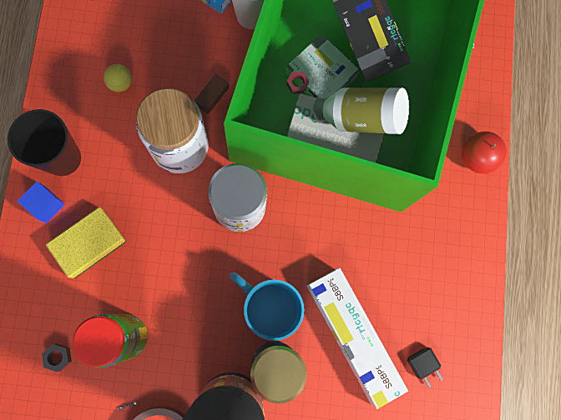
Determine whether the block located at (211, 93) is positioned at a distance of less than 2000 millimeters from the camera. Yes.
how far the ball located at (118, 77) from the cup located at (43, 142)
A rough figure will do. 139 millimeters.
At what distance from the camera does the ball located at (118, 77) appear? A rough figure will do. 819 millimeters.
